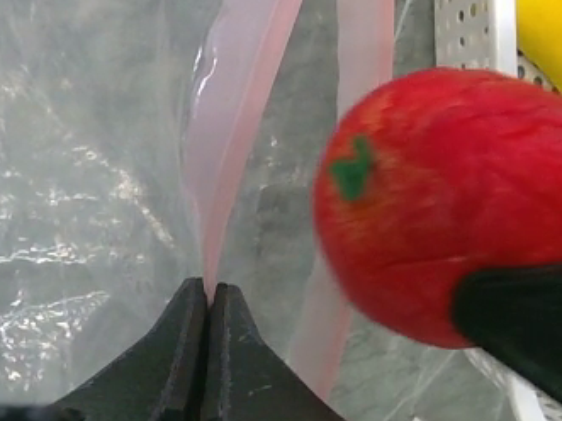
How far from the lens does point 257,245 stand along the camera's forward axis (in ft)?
1.041

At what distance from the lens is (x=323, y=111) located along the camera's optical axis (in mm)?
322

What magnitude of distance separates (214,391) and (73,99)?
8.87 inches

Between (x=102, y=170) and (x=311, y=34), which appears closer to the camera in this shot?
(x=102, y=170)

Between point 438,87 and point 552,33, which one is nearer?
point 438,87

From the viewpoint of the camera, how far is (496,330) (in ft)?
0.419

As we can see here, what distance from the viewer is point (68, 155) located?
0.287 metres

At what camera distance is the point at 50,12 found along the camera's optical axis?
11.01 inches

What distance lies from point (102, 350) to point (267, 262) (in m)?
0.087

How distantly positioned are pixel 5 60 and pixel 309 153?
5.63 inches

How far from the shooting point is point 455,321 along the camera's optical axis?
13.2 cm

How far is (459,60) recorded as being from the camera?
29.3 centimetres

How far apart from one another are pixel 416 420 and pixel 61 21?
0.264 m

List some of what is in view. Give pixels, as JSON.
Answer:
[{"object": "pink zipper", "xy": [270, 28]}]

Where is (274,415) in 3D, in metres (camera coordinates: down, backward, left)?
(0.024, -0.078, 0.001)

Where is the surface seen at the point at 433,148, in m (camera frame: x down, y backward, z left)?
(-0.012, -0.131, -0.030)

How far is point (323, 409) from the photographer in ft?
0.262

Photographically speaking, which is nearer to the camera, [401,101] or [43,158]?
[401,101]
